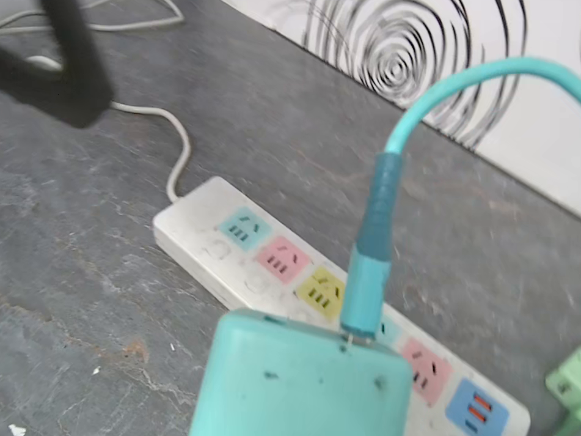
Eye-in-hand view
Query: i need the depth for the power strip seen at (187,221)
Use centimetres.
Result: About 33.6 centimetres
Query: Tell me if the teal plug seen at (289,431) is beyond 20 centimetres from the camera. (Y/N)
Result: N
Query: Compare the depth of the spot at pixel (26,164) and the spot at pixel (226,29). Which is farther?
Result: The spot at pixel (226,29)
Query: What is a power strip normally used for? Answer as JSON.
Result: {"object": "power strip", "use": "supplying electricity to several plugged-in devices"}
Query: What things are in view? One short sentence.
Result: A power strip, a teal block with a teal cable plugged into it, a pale cord, a grey surface, a white panel with dark swirls, a dark part at the upper left and a green object at the right edge.
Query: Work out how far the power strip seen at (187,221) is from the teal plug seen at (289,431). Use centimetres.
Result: About 27.7 centimetres
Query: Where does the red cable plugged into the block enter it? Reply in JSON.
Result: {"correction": "the cable is teal, not red", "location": "the top edge of the block"}
